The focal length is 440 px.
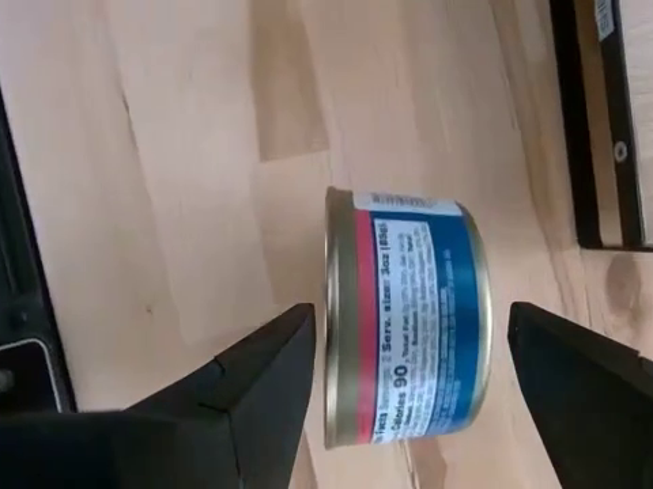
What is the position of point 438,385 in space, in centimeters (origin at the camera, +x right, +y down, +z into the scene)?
(3.0, 3.7, 11.3)

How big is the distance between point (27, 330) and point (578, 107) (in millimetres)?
253

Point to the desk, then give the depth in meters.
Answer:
(178,163), 0.199 meters

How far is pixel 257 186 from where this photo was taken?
0.643 ft

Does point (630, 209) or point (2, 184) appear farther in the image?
point (2, 184)

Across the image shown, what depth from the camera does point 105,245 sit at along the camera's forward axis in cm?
20.1

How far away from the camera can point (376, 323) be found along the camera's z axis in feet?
0.359

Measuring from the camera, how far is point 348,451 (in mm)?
194

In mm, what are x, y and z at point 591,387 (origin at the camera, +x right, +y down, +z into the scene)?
(43, 24, 68)

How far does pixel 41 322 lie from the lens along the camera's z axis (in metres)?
0.200

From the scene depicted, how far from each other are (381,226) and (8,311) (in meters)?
0.171

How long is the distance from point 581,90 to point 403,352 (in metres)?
0.153

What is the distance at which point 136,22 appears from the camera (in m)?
0.200

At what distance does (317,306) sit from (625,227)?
0.126 meters

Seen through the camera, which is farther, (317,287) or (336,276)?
(317,287)

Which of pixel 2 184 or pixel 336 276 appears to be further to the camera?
pixel 2 184

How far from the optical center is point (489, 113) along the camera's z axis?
18.9 centimetres

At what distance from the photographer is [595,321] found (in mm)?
186

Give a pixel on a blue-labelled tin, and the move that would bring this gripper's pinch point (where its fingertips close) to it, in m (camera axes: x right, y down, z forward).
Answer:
(407,315), offset (-0.002, -0.001, 0.003)
